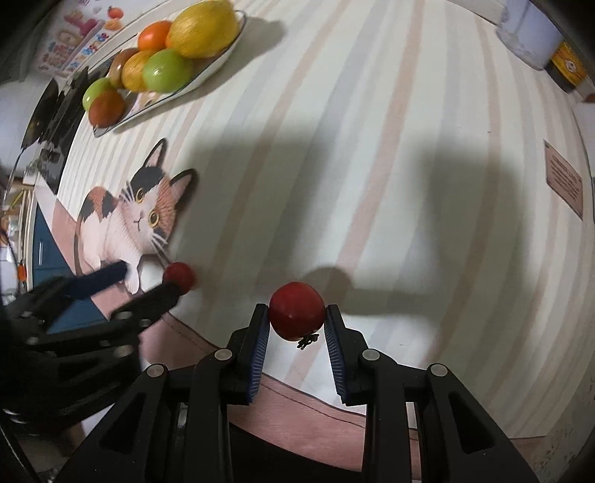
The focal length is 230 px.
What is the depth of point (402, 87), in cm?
13.1
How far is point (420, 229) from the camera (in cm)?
13.1
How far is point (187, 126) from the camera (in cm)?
18.1
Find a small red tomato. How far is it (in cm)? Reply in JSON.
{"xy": [296, 310], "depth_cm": 11.2}
